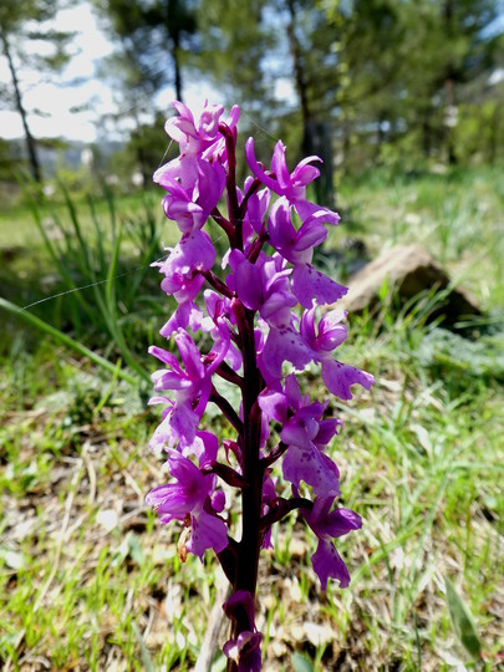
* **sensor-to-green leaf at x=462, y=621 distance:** 0.311 metres
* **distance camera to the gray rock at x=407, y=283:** 0.768 metres
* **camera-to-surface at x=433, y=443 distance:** 0.521 metres
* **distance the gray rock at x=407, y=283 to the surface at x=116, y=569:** 0.519 metres
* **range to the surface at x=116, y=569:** 0.437 metres
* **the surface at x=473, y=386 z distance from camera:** 0.648 metres
